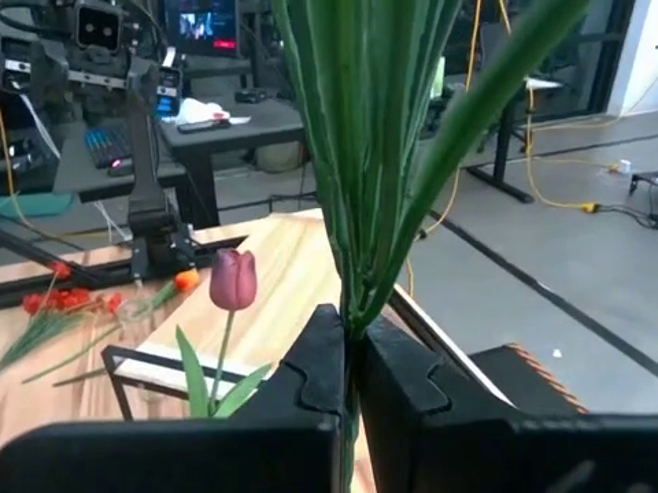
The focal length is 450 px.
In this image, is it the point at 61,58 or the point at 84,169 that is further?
the point at 84,169

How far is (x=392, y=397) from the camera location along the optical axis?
0.230 ft

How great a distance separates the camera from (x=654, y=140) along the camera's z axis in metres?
4.21

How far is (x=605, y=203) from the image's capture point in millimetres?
3112

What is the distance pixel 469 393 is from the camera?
0.07 metres

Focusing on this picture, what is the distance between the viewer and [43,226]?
3055mm

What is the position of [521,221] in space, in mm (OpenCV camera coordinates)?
(1264, -167, 2964)

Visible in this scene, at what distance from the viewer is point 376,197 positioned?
0.08m

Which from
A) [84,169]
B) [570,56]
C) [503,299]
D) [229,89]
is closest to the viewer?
[84,169]

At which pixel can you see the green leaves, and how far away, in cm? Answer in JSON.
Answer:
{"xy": [387, 151], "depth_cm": 7.9}

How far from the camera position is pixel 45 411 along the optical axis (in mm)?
580

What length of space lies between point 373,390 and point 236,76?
176.8 cm

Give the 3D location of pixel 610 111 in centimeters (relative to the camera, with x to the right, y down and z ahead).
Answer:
(300.2, -144.2, 481.9)

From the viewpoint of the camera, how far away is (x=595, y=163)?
148.53 inches

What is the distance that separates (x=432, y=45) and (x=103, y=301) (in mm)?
843

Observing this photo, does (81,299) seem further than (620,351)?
No

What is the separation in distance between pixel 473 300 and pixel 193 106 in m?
1.57

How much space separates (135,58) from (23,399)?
487 mm
